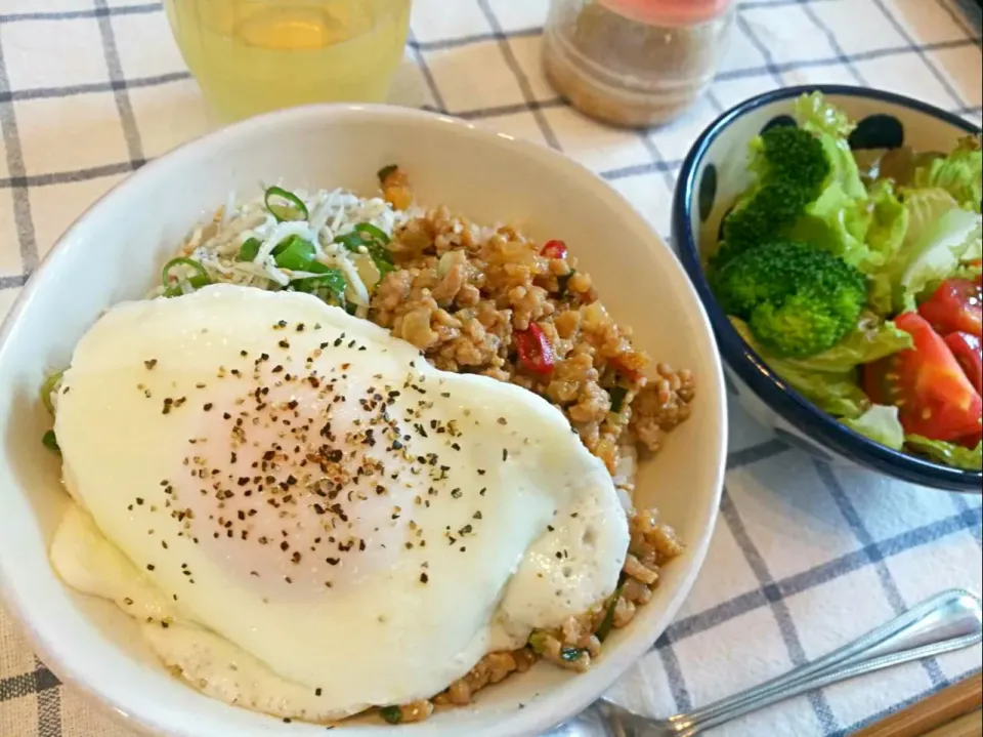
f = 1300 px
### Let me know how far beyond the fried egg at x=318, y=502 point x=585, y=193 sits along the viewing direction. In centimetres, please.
Something like 5.3 centimetres.

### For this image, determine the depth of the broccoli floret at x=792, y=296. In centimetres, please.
It's 33.1 centimetres away.

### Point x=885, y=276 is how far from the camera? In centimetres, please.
36.4 centimetres.

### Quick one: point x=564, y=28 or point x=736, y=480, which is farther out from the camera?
Point x=564, y=28, I'd say.

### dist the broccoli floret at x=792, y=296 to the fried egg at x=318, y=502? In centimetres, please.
Close to 14.0 centimetres.

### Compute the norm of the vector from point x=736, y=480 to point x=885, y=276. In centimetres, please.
My estimate is 7.7 centimetres.

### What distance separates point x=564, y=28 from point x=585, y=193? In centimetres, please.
It comes to 9.6 centimetres.

